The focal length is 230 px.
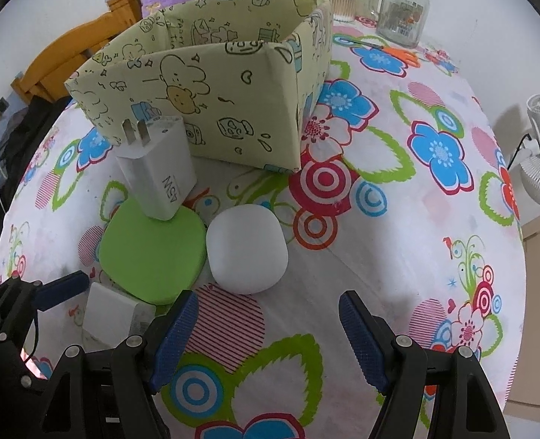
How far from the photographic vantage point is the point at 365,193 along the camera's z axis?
0.16 meters

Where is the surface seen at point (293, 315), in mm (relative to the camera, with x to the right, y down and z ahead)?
(15, 58, 130)

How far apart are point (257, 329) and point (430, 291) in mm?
121

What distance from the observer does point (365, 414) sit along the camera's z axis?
100 millimetres

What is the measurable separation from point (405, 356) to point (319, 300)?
0.08m

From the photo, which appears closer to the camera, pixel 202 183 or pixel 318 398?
pixel 318 398

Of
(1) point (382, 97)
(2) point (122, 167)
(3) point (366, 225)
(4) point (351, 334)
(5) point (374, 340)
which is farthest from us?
(1) point (382, 97)

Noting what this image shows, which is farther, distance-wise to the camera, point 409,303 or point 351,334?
point 409,303

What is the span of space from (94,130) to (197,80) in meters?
0.23

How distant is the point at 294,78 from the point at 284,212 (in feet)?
0.29

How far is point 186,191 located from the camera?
0.522 feet

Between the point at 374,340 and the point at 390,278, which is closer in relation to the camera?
the point at 374,340

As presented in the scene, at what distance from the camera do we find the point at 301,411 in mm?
105

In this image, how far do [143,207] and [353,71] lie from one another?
0.26 meters

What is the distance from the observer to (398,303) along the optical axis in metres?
0.13

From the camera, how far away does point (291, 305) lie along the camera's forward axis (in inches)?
5.23

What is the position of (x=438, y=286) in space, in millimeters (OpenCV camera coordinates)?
(120, 46, 127)

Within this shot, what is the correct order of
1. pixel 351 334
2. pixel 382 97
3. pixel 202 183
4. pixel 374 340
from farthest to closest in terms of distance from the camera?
1. pixel 382 97
2. pixel 202 183
3. pixel 351 334
4. pixel 374 340

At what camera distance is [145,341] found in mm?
68

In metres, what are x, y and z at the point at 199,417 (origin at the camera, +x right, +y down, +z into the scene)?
(-0.046, 0.129, 0.105)

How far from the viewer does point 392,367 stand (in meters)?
0.06

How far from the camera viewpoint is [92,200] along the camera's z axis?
17.7 cm

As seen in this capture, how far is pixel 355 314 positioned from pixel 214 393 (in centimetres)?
10.2
